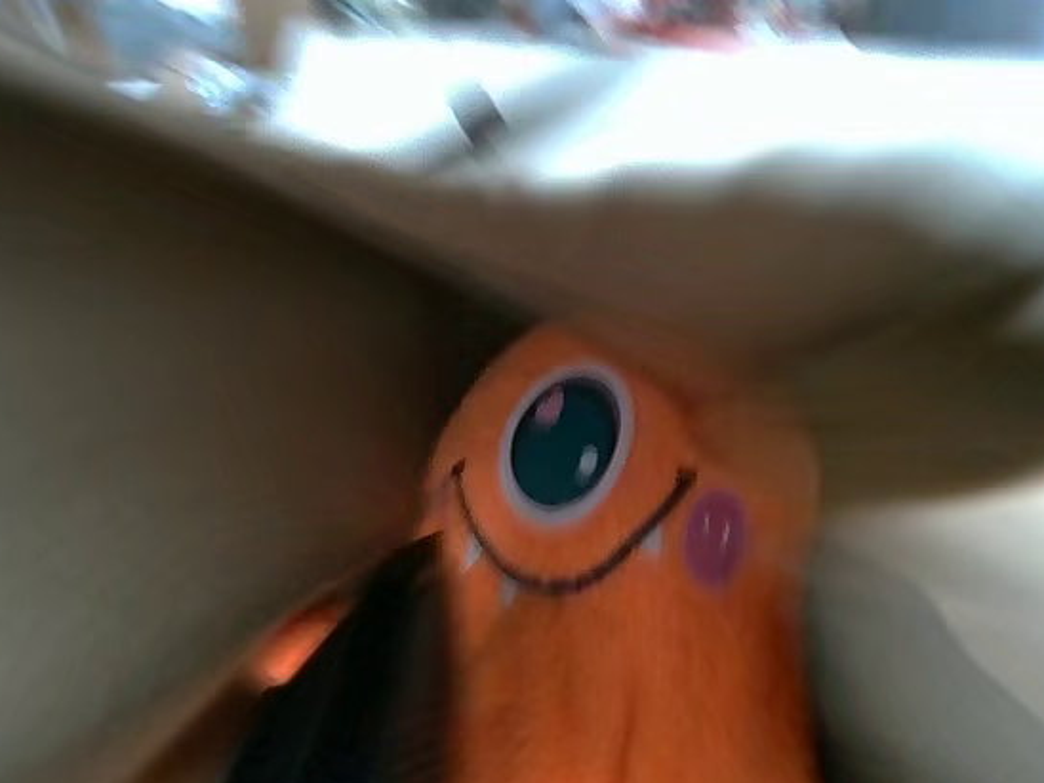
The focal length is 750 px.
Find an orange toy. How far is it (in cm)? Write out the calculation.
Location: (633, 762)
Opposite edges: (456, 621), (797, 621)
Size in the image = 797 - 456 = 341 px
Actual size: about 3.7 cm
Distance = focal length * actual size / size in the image = 750 * 3.7 / 341 = 8.1 cm
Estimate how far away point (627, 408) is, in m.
0.09
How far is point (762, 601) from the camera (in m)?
0.08
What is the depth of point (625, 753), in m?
0.08
